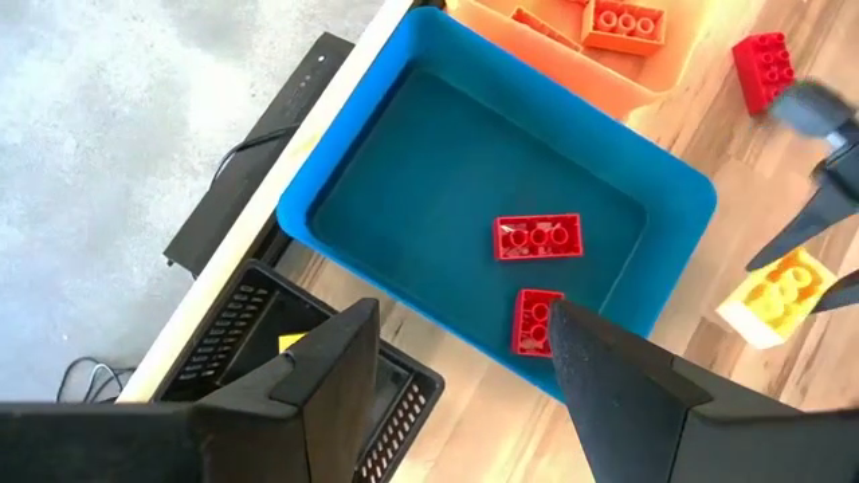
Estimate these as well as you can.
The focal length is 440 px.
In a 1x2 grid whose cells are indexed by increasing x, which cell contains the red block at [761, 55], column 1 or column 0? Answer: column 1
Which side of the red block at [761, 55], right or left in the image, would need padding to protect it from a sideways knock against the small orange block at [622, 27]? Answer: left
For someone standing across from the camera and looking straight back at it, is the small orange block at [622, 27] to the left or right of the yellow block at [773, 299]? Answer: right
